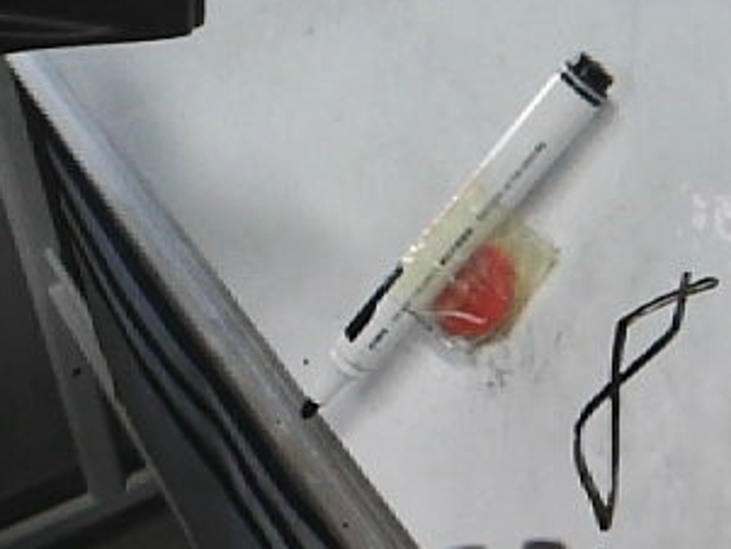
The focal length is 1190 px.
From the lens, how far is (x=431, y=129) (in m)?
0.390

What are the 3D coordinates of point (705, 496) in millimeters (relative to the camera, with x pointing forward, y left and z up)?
(291, -86, -56)

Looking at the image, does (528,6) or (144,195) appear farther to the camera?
(144,195)

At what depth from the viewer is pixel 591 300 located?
1.082 ft

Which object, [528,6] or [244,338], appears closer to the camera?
[528,6]

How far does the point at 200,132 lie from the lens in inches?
19.12

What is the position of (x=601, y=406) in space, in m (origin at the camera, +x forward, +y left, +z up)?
(0.320, -0.064, -0.036)

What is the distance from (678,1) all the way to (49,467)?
3.837 ft

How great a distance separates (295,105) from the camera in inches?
17.52

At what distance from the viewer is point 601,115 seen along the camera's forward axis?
341 millimetres

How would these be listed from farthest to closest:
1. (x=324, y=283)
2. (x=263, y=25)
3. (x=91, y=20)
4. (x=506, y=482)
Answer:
(x=263, y=25) > (x=324, y=283) > (x=506, y=482) > (x=91, y=20)

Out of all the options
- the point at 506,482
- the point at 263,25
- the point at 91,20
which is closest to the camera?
the point at 91,20

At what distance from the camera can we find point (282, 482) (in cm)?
41.6

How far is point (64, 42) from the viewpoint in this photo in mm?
302

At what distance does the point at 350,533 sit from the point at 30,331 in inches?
36.67

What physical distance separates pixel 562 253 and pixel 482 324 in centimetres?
3.3

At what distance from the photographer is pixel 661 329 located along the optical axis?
1.021ft

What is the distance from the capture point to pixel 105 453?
139.0 cm

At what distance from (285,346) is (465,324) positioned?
89 mm

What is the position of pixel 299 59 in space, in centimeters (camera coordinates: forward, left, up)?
(44.8, 2.4, 7.9)

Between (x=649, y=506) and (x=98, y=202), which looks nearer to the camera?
(x=649, y=506)

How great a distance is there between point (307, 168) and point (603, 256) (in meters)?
0.139

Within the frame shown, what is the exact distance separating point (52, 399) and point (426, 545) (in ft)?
3.347
